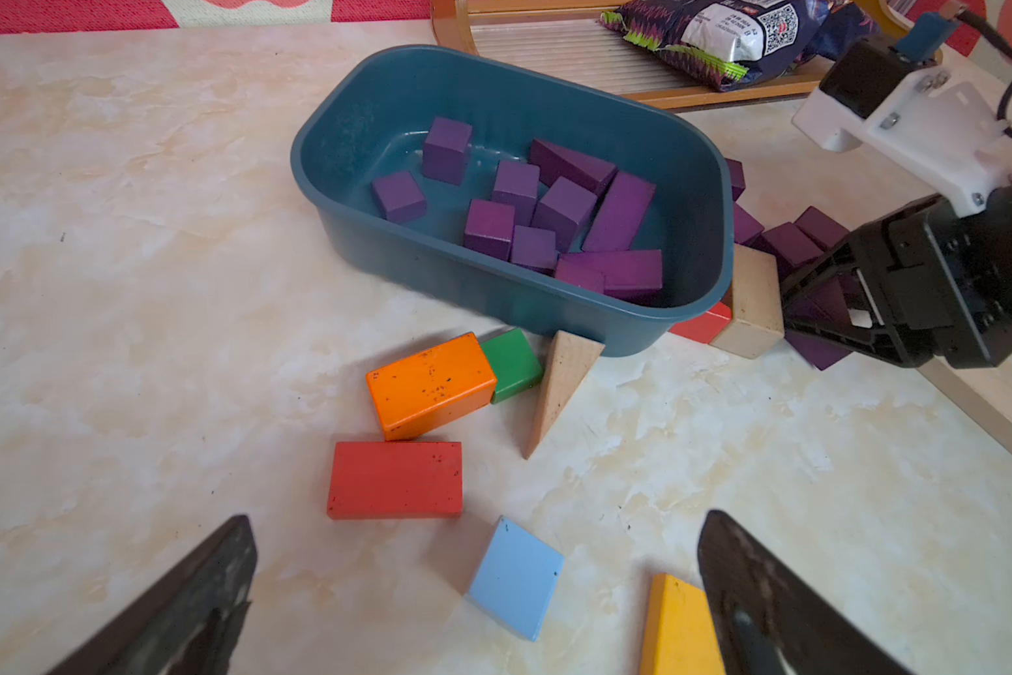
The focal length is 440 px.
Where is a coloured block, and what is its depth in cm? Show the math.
Pixel: (429, 386)
Edge pixels: (376, 411), (489, 366)
Apparent size = sqrt((489 - 376)^2 + (411 - 366)^2) = 122 px
Real size: about 5.8 cm
Distance from the camera = focal length * real size / apparent size = 440 * 5.8 / 122 = 20.9 cm
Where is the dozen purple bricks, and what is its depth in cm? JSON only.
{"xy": [565, 210], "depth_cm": 28.4}
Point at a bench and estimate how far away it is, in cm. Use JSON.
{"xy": [55, 239], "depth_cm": 27.1}
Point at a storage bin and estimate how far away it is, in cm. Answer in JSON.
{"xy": [450, 273], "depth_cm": 23.4}
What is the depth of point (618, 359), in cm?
26.1
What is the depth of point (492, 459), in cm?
22.3
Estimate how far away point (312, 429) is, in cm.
22.3
